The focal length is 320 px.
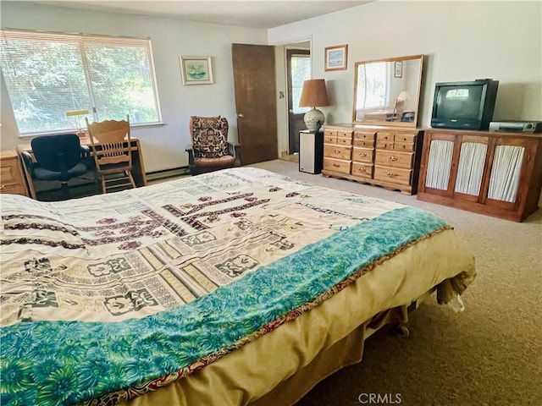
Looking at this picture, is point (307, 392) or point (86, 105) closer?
point (307, 392)

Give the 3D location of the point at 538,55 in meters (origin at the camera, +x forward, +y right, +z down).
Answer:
(3.00, 2.54, -1.40)

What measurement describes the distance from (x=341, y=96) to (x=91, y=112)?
3.59 meters

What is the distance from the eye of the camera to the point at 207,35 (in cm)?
504

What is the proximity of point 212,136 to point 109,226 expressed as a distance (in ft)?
11.1

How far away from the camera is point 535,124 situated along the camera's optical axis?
2.81 metres

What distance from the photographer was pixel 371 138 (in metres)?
4.08

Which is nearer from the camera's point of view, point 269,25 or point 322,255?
point 322,255

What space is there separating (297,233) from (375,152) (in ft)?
9.98

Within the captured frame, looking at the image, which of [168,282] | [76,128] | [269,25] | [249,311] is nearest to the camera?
[249,311]

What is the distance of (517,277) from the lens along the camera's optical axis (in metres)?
2.14

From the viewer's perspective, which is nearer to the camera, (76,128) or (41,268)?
(41,268)

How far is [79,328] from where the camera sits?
2.72ft

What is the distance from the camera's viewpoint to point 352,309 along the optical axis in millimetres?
1090

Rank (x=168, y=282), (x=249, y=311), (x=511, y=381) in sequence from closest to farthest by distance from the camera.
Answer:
(x=249, y=311) < (x=168, y=282) < (x=511, y=381)

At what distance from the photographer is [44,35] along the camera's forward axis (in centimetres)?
385

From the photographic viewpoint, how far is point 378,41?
13.8ft

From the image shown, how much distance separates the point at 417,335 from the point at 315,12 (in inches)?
177

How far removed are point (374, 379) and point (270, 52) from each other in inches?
217

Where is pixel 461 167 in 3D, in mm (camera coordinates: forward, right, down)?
(3281, 1980, -364)

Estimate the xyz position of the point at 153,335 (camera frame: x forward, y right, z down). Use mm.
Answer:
(823, -305, 345)

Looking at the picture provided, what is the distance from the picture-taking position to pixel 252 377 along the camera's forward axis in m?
0.85

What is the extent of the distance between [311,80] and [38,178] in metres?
3.76
